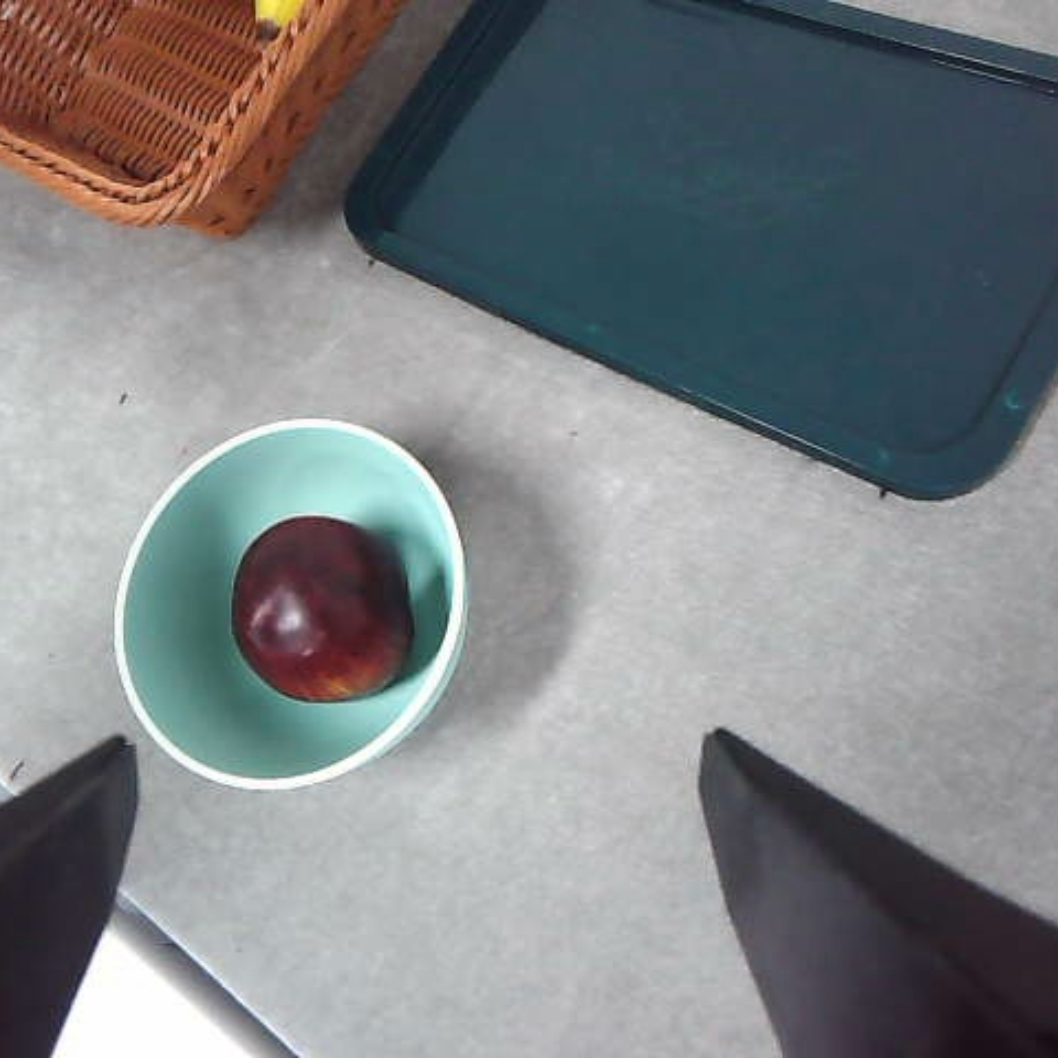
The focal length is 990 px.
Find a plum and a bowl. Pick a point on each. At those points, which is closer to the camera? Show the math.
Plum: at (322, 609), depth ~ 30.5 cm
Bowl: at (186, 627), depth ~ 34.4 cm
Comparison: 30.5 < 34.4
Answer: plum
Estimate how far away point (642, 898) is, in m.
0.305
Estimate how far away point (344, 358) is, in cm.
40.0
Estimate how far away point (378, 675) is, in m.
0.321
